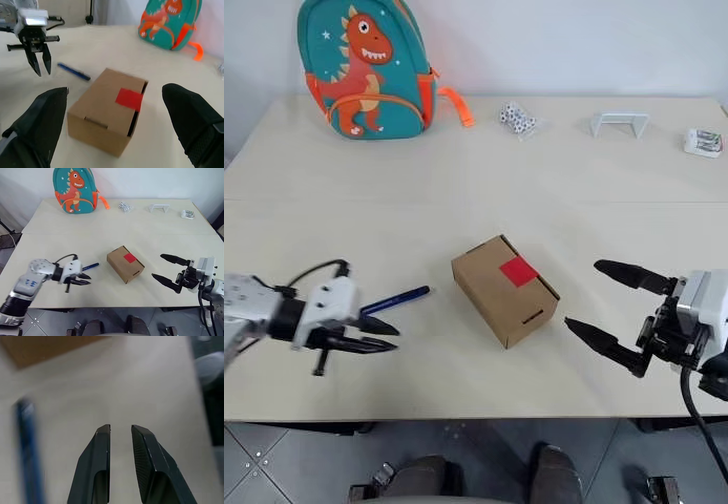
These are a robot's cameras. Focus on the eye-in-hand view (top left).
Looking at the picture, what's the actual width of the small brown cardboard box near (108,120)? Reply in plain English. The small brown cardboard box near (108,120) has a width of 9.4cm.
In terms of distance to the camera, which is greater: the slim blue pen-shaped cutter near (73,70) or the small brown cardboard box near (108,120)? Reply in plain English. Depth comparison of the slim blue pen-shaped cutter near (73,70) and the small brown cardboard box near (108,120): the farther is the slim blue pen-shaped cutter.
